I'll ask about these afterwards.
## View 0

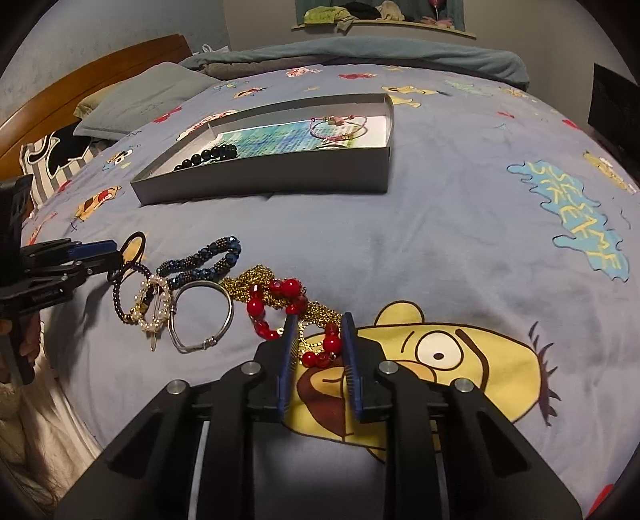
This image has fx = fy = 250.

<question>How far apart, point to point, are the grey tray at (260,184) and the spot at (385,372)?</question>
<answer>Somewhere around 16.8 cm.</answer>
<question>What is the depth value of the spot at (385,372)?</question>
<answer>Maybe 7.1 cm.</answer>
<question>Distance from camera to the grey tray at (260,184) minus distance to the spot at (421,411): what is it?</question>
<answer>Something like 13.5 cm.</answer>
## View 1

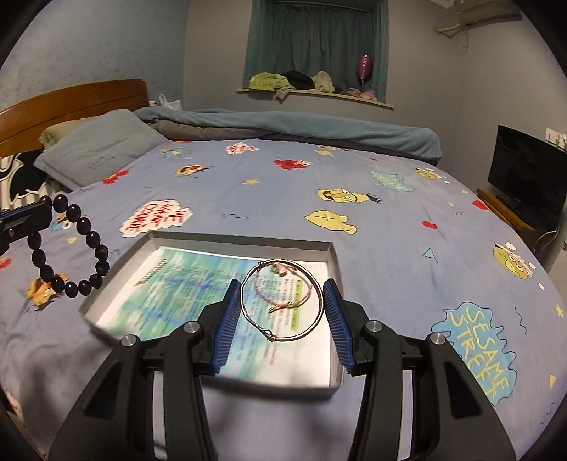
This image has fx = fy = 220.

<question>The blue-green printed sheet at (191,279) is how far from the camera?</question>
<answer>The camera is 27.4 cm from the blue-green printed sheet at (191,279).</answer>
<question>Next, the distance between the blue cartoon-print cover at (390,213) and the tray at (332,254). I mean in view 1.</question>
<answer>25.5 cm</answer>
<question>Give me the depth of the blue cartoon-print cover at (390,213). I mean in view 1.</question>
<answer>That's 44.2 cm.</answer>
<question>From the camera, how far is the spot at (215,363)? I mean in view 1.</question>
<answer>6.5 cm.</answer>
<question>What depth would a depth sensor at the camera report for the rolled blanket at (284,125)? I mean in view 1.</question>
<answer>103.6 cm.</answer>
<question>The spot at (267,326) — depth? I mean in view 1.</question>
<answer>Estimated at 21.8 cm.</answer>
